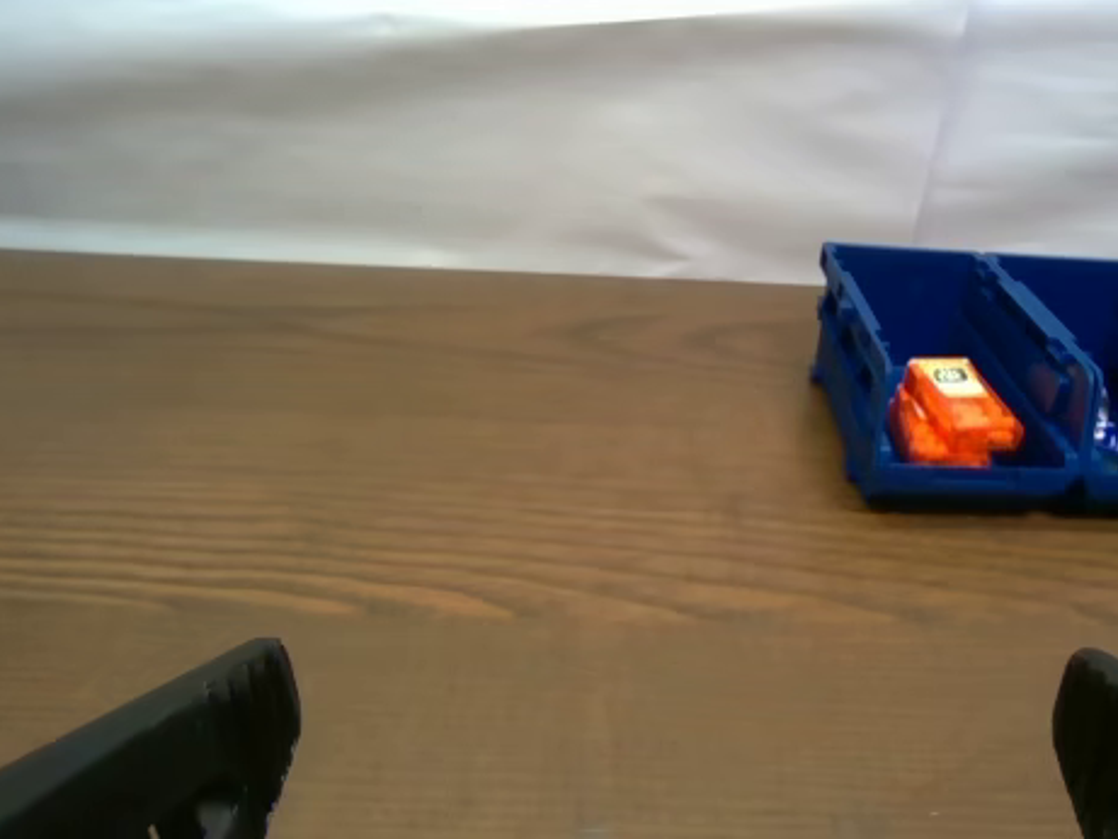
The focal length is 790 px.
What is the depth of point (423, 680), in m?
0.292
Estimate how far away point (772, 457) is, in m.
0.421
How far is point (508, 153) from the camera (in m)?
0.546
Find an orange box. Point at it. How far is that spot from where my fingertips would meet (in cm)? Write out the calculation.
Where the fingertips would meet: at (661, 695), depth: about 9.6 cm
Orange box: at (976, 425), depth: about 37.7 cm
Forward = object depth - fingertip depth = 37.7 - 9.6 = 28.1 cm
Right of the fingertips: about 15.2 cm
Down from the fingertips: about -2.6 cm
Total distance = sqrt(forward^2 + right^2 + down^2) = sqrt(28.1^2 + 15.2^2 + (-2.6)^2) = 32.1 cm
